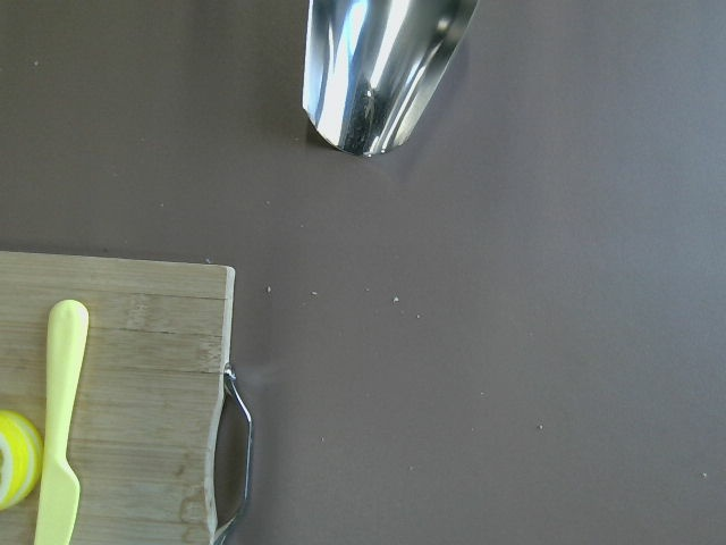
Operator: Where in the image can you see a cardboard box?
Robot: I can't answer that: there isn't a cardboard box in the photo.
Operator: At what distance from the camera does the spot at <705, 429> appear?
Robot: Maybe 33.1 cm.
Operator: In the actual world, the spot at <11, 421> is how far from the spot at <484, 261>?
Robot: Around 29.7 cm, point to point.
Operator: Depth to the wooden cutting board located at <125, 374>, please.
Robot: Approximately 31.3 cm.
